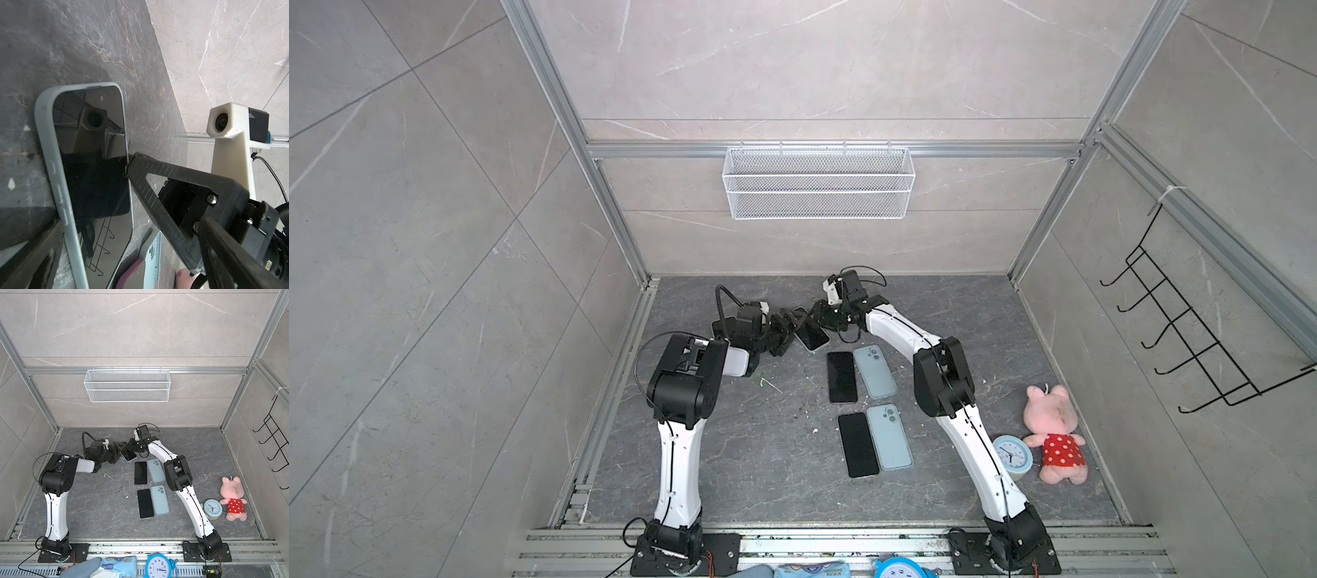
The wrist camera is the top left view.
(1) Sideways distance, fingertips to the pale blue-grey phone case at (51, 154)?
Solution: left by 4.2 cm
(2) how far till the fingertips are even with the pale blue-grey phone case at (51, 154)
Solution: approx. 1.2 cm
